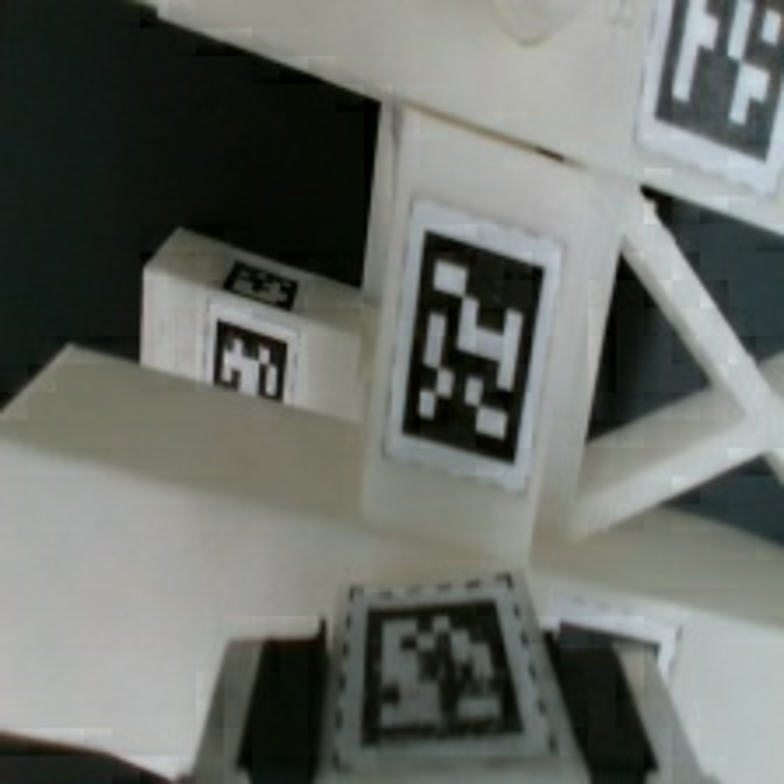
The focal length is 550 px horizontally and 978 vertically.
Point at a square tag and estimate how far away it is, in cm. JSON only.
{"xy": [477, 299], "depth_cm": 8.9}
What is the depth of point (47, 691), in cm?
9.2
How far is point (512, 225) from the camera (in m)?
0.087
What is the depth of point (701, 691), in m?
0.103
